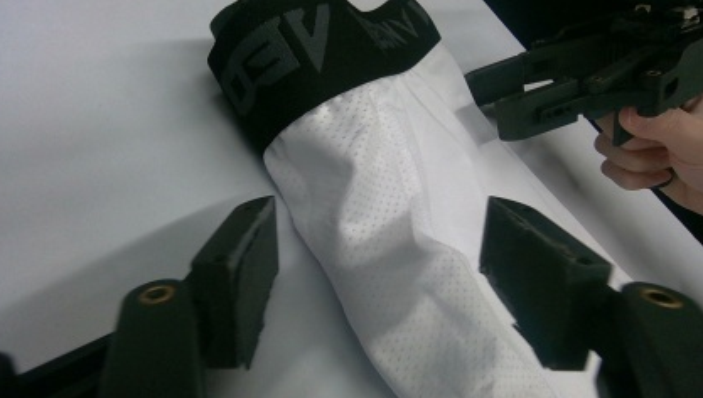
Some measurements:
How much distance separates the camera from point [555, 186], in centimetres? Close to 26.0 cm.
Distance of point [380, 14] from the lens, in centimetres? It's 19.2 cm away.
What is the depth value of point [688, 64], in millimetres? Maybe 185 mm.
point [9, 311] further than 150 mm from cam no
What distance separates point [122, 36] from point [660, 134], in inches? They're about 10.6 in apart.
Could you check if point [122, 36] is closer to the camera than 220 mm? yes
